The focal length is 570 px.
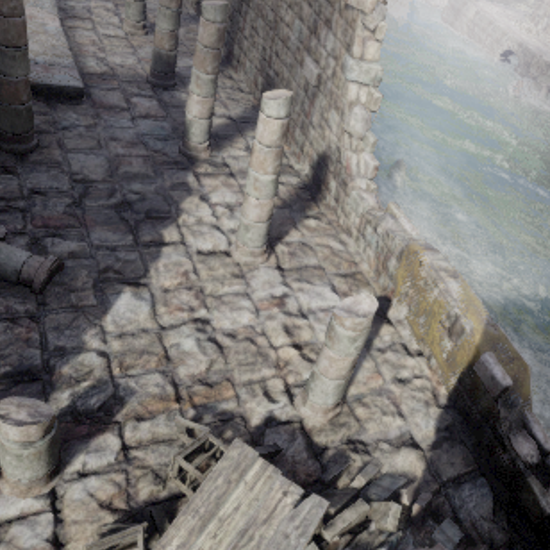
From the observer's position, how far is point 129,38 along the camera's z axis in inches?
713

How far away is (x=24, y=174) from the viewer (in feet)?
38.4

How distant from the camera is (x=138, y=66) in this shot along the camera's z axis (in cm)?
1664

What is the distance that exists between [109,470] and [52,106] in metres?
9.25

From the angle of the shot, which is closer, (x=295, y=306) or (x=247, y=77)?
(x=295, y=306)

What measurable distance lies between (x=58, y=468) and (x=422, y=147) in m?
22.4

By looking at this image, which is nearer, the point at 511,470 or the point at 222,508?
the point at 222,508

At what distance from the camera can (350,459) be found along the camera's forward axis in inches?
322

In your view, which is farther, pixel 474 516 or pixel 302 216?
pixel 302 216

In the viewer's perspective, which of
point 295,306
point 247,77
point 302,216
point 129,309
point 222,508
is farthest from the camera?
point 247,77

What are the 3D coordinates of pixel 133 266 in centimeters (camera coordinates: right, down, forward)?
(-236, -12, 1049)

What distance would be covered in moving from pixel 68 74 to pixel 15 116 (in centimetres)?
322

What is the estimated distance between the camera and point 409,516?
739 cm

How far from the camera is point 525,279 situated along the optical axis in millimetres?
19049

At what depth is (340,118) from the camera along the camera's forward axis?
1239 centimetres

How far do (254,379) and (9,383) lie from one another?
3.26 meters

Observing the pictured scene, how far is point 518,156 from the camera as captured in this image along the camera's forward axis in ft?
90.9

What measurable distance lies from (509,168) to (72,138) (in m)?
20.6

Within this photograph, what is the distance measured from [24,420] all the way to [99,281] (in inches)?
149

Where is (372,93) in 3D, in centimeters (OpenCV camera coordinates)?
(210, -376, 1188)

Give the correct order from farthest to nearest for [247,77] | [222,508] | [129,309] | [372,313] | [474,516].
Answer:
[247,77] → [129,309] → [474,516] → [372,313] → [222,508]

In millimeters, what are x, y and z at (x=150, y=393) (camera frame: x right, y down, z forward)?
(-1693, 1712, 8509)

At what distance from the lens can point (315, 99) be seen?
13390 millimetres
